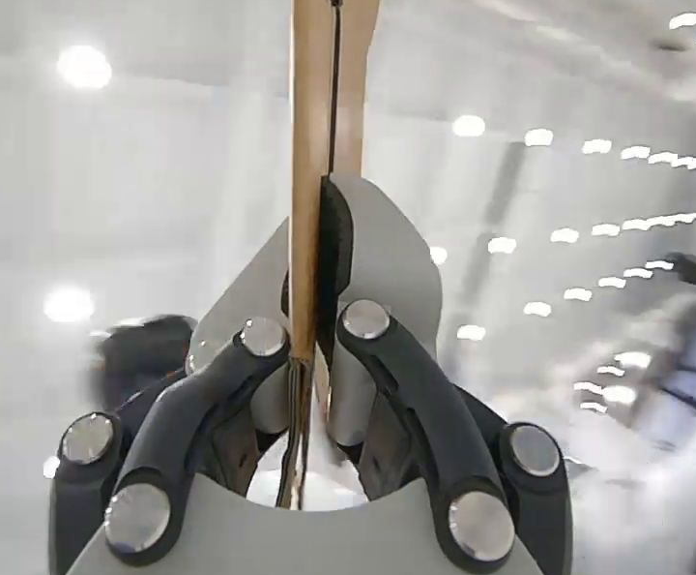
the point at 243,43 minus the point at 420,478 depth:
3.24 metres
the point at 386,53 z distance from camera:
3.89 metres
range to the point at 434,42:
4.10 metres
